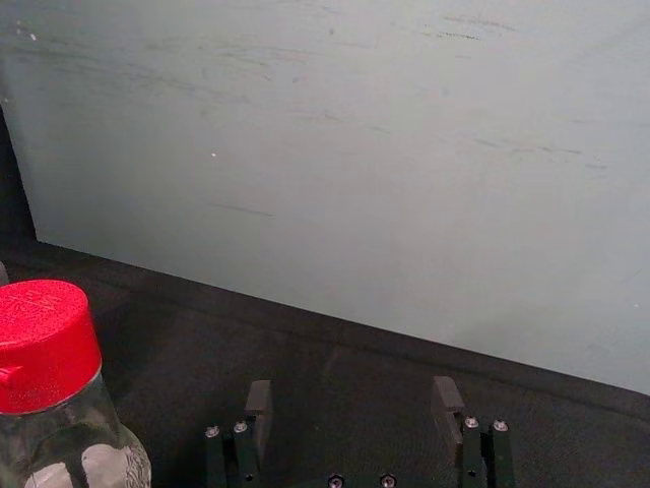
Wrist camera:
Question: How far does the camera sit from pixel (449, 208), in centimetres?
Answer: 62 cm

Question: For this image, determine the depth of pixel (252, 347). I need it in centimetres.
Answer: 35 cm

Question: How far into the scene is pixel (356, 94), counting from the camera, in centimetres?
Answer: 58 cm

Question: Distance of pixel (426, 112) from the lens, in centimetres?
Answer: 57 cm

